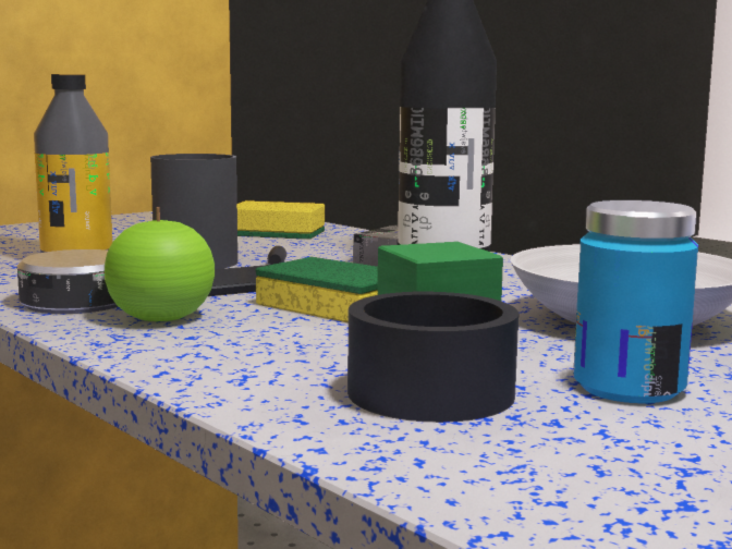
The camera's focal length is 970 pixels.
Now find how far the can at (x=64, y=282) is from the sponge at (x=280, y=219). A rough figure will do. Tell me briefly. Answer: Roughly 15 in.
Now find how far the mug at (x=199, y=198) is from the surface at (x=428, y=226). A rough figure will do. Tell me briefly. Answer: Roughly 9 in.
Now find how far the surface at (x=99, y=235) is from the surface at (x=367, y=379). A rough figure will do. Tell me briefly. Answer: Roughly 18 in.
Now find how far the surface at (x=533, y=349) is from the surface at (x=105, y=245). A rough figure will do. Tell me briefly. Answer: Roughly 17 in.
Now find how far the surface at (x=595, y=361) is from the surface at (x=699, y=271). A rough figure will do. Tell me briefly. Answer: Roughly 10 in.
